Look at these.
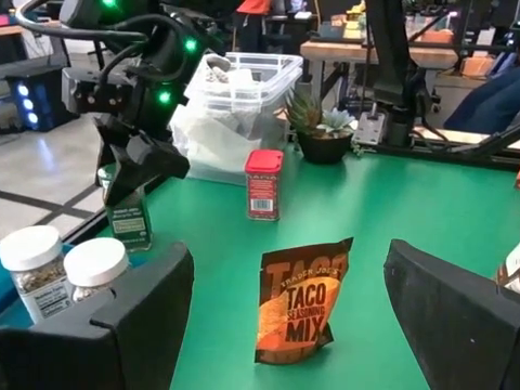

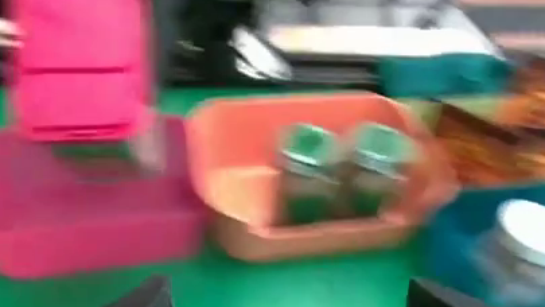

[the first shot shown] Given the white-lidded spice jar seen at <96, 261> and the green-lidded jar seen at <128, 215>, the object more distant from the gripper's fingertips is the green-lidded jar.
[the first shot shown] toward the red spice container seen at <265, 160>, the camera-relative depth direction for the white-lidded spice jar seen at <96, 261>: farther
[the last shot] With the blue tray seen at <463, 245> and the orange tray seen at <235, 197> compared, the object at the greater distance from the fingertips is the orange tray.
